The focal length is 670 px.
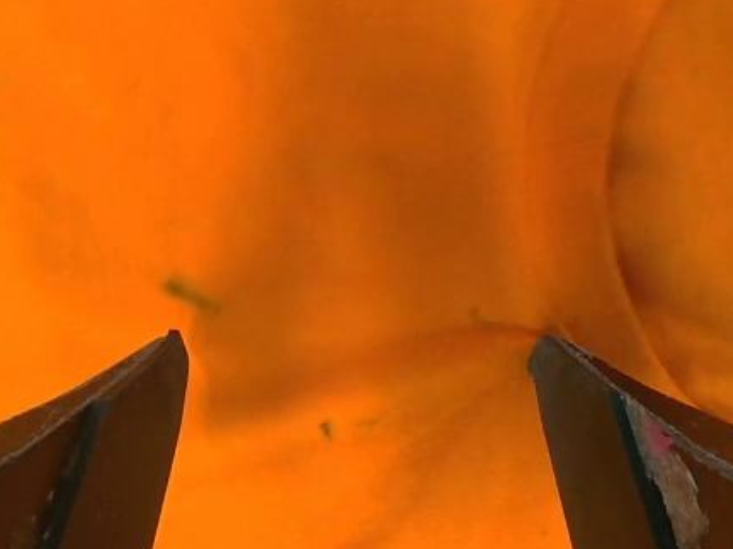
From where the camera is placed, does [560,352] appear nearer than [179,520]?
Yes

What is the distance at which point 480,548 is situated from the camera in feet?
0.537

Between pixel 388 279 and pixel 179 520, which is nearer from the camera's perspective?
pixel 388 279

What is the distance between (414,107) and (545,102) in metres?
0.027

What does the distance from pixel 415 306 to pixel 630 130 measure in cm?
5.9

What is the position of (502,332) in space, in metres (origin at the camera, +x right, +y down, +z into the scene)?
(0.031, 0.013, 0.150)

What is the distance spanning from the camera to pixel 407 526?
16.5 centimetres

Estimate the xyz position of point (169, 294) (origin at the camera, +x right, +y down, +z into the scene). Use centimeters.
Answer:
(-4.7, 0.5, 15.8)

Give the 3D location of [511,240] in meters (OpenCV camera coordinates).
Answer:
(0.032, -0.007, 0.145)

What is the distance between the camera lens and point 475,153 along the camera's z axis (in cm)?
14.2

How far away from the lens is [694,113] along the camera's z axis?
0.443ft

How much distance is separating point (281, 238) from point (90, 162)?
4.8 cm

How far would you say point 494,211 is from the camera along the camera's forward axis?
0.144 meters

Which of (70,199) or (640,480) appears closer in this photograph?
(640,480)

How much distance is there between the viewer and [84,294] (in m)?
0.161

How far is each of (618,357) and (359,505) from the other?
0.071 m

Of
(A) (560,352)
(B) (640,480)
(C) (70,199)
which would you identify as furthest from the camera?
(C) (70,199)

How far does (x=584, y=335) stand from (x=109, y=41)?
0.124 meters

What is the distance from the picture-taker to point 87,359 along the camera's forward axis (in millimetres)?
164

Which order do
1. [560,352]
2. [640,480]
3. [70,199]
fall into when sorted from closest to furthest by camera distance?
[640,480]
[560,352]
[70,199]

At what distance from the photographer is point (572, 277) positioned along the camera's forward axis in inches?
5.73

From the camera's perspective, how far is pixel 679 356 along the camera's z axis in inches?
5.76

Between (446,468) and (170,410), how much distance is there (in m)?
0.066
